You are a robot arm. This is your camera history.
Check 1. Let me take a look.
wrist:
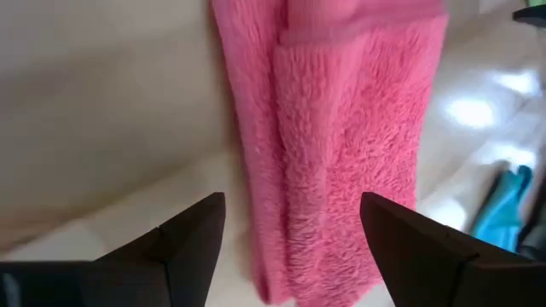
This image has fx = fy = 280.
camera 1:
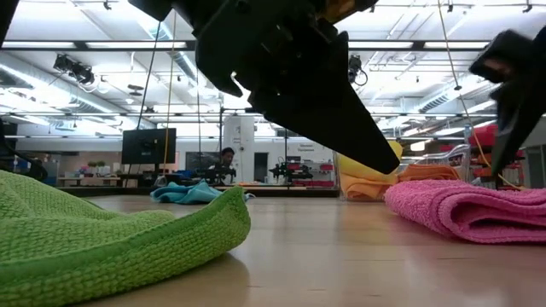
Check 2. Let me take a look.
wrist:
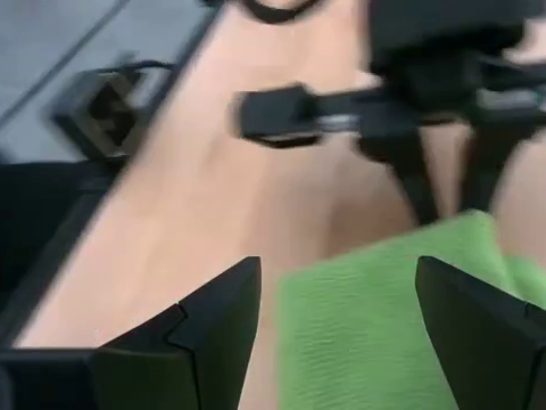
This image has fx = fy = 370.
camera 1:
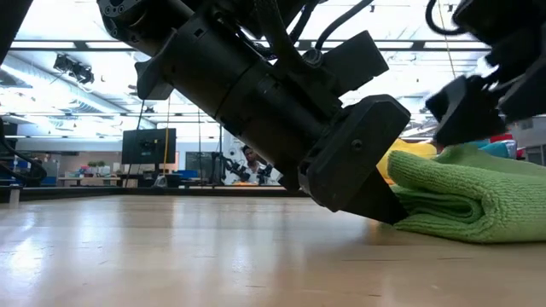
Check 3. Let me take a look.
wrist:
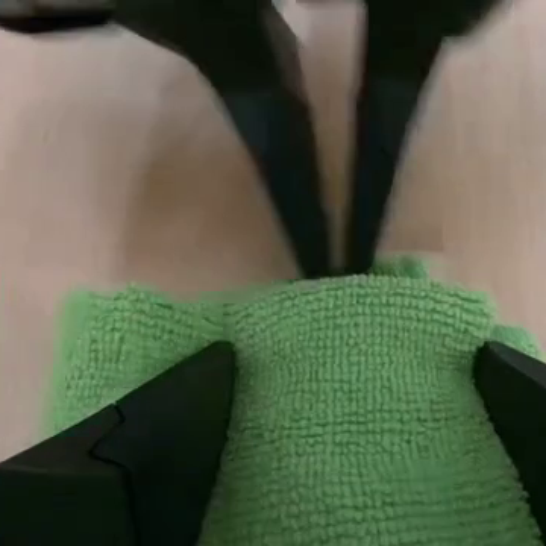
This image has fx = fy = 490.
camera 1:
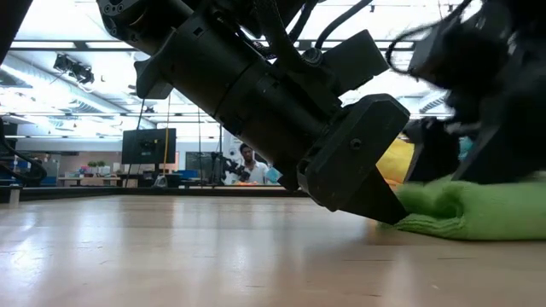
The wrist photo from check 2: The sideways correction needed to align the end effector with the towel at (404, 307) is 1 in to the right.
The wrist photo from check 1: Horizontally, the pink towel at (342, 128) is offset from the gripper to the right.
